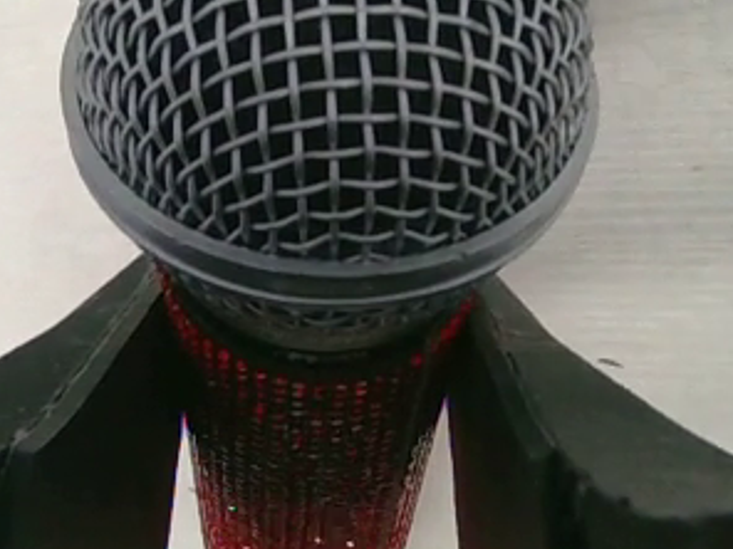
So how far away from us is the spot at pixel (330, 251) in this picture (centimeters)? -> It's about 8.8 centimeters away.
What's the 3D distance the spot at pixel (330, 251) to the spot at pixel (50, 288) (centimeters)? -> Roughly 18.1 centimeters.
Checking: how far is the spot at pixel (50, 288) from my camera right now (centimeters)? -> The depth is 25.1 centimeters.
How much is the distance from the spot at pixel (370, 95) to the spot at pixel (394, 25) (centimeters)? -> That's roughly 0.6 centimeters.
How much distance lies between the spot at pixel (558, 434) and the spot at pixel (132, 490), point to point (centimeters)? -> Approximately 5.1 centimeters.
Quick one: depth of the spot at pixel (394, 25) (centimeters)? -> About 8.3 centimeters.
